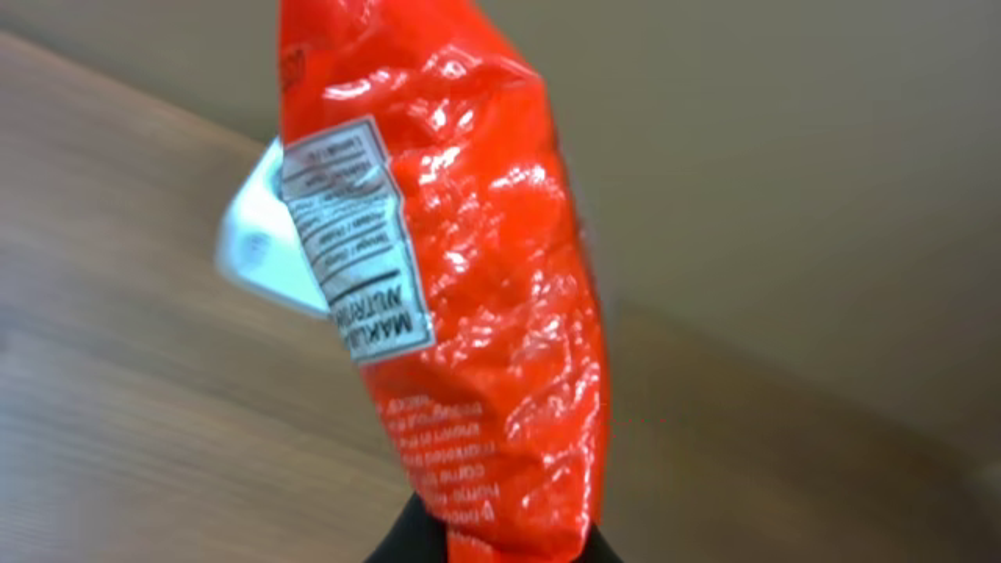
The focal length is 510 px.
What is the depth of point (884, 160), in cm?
38.5
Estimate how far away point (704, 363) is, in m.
0.52
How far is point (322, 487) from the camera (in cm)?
28.4
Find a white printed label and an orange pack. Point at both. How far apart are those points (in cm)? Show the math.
White printed label: pixel (341, 196), depth: about 6.1 cm
Orange pack: pixel (429, 197), depth: about 6.0 cm
Offset in the image plane: about 1.1 cm
Depth offset = 6.1 - 6.0 = 0.1 cm
Total distance = sqrt(offset in the image plane^2 + depth offset^2) = sqrt(1.1^2 + 0.1^2) = 1.1 cm
